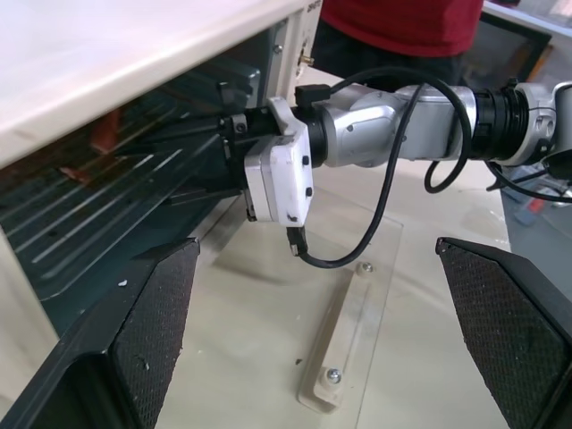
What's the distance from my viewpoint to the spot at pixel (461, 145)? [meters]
0.258 m.

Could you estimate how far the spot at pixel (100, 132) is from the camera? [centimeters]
26.5 cm.

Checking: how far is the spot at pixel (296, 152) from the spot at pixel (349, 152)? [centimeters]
7.5 cm.

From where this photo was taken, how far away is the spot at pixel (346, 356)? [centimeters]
26.0 cm.

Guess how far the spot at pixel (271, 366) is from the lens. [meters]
0.244 m.

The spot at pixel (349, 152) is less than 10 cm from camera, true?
No.

